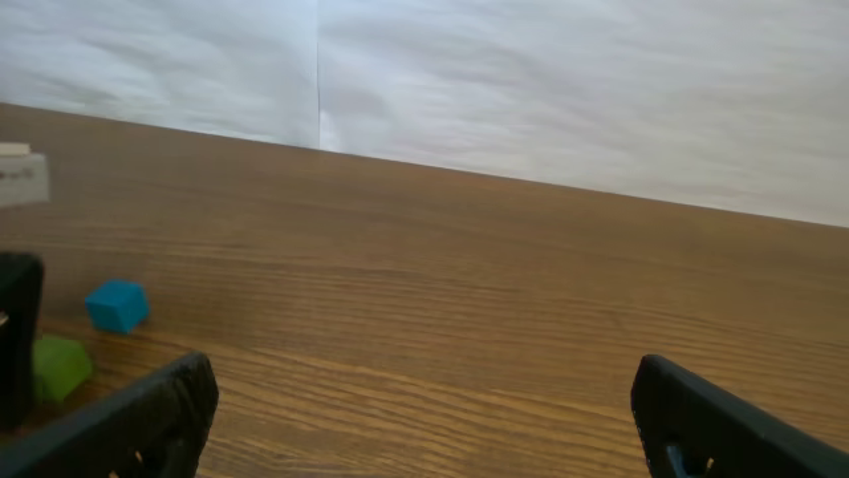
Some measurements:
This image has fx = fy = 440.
The correct sideways move for the gripper to line up with the blue cube at pixel (x=116, y=303) is to the left.
The direction the small green cube at pixel (x=63, y=369) must move sideways to be horizontally centred in the image is right.
